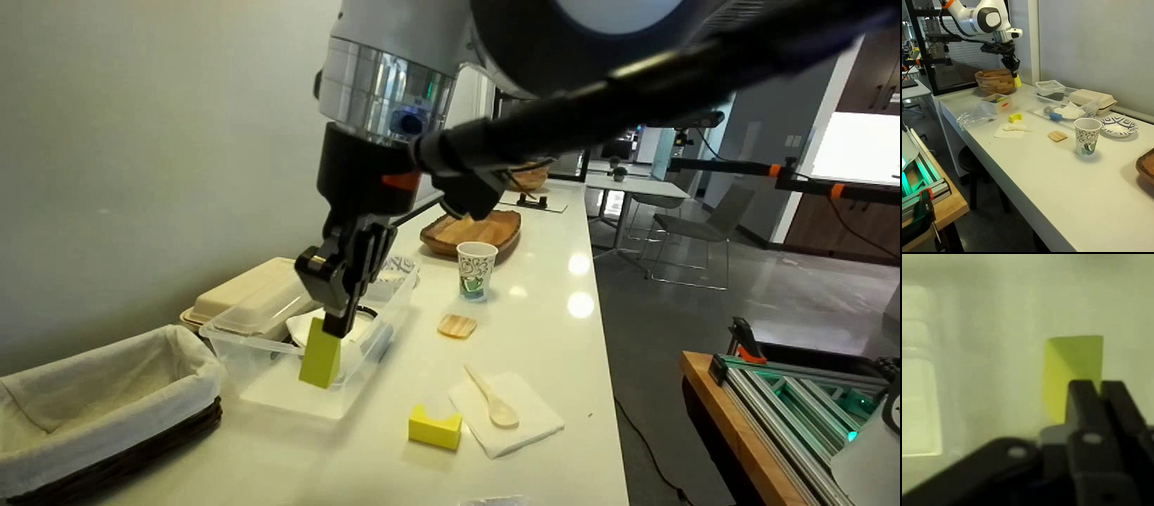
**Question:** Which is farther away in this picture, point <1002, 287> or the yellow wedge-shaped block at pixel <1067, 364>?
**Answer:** Point <1002, 287>.

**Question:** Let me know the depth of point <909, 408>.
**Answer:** Around 40.3cm.

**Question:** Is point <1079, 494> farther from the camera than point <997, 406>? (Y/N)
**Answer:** N.

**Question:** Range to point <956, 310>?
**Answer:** Around 35.7cm.

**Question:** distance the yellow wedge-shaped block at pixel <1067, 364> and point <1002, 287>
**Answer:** Around 16.7cm.

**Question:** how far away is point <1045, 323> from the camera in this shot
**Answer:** Around 36.9cm.

